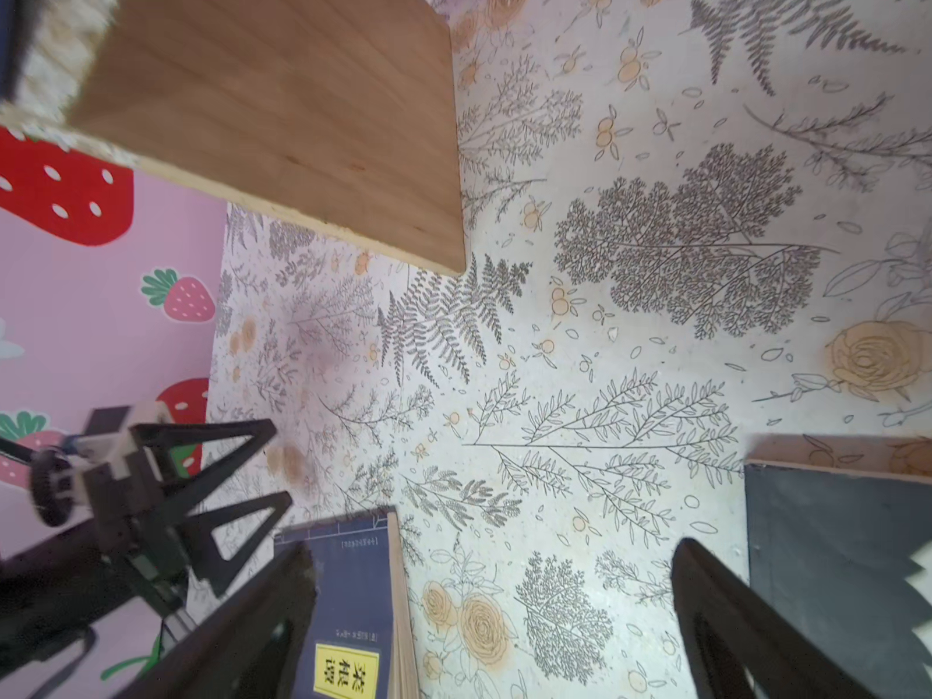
finger-to-black book near (848,545) gap (centimeters): 14.4
